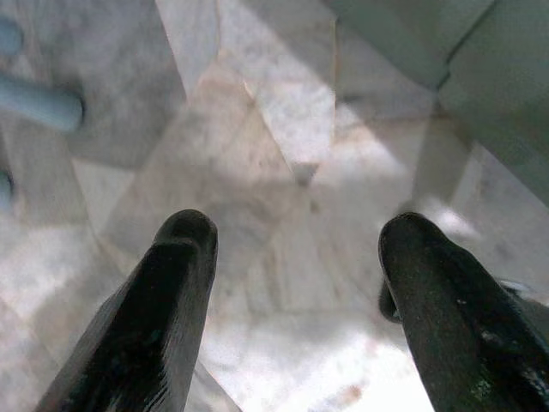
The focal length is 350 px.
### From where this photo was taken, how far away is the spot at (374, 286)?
Seen from the camera, the spot at (374, 286) lies at a depth of 0.616 metres.

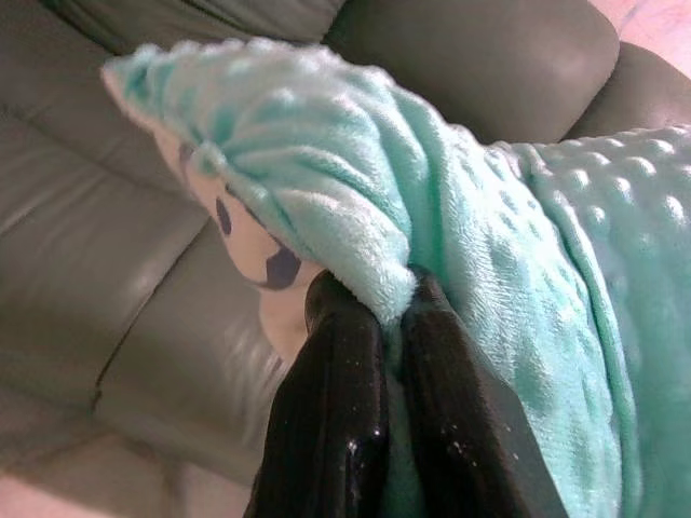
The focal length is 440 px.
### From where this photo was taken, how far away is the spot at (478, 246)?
Seen from the camera, the spot at (478, 246) lies at a depth of 0.104 metres.

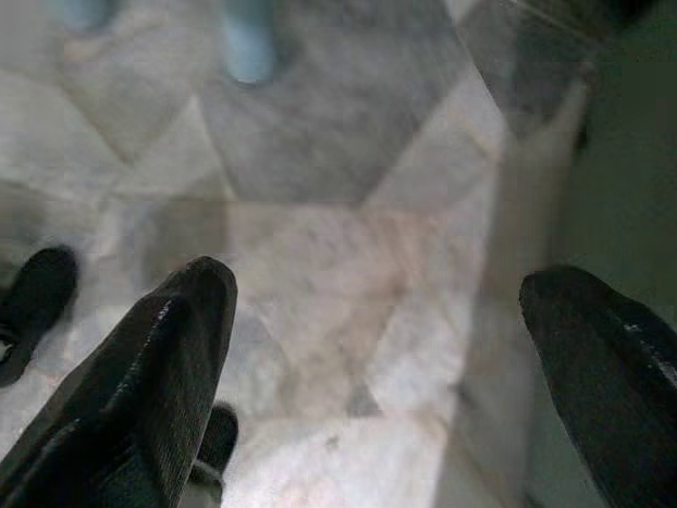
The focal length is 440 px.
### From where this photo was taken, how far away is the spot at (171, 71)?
Seen from the camera, the spot at (171, 71) lies at a depth of 0.646 metres.

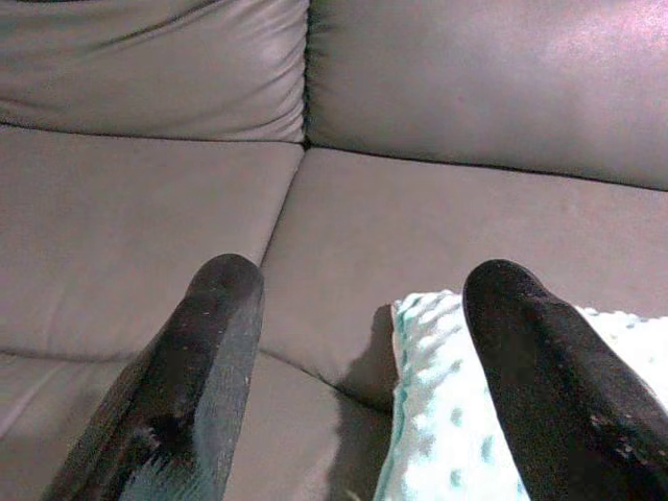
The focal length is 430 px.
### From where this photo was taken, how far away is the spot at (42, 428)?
Seen from the camera, the spot at (42, 428) lies at a depth of 0.283 metres.

